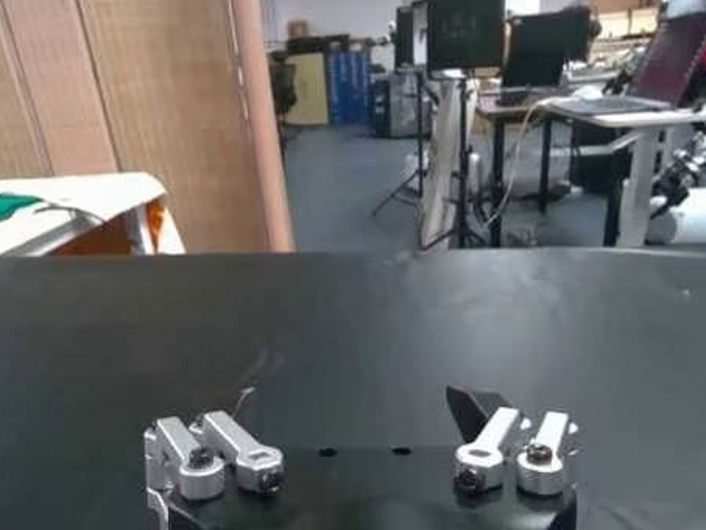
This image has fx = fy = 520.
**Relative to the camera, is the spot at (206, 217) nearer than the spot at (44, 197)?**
no

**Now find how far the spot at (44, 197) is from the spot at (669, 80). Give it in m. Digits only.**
1.71

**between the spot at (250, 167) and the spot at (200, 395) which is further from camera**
spot at (250, 167)

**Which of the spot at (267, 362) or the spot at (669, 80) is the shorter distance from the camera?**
spot at (267, 362)

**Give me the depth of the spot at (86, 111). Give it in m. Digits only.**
1.82

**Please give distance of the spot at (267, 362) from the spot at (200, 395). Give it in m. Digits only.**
0.06

